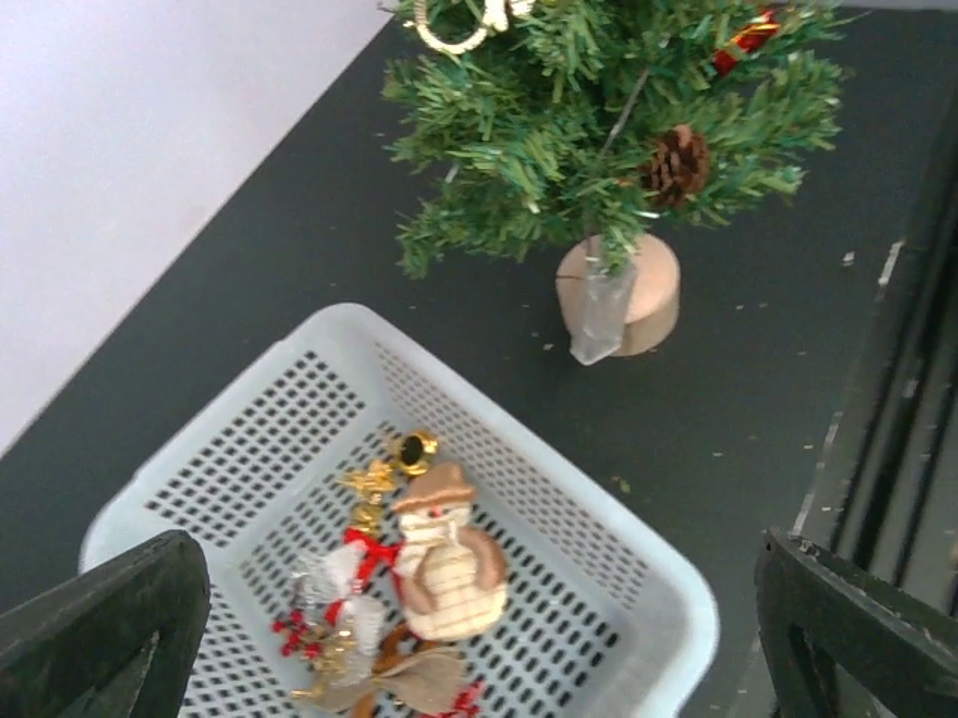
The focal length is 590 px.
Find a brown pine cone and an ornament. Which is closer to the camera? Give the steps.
Brown pine cone: pixel (677, 172), depth ≈ 28.8 cm
Ornament: pixel (451, 564), depth ≈ 41.5 cm
Comparison: 28.8 < 41.5
Closer to the camera: brown pine cone
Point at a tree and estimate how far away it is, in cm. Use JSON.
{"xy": [520, 111], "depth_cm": 26.1}
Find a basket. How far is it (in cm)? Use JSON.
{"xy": [606, 631], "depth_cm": 38.4}
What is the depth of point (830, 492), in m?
0.40
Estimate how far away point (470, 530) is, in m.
0.42
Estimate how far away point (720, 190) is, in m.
0.28
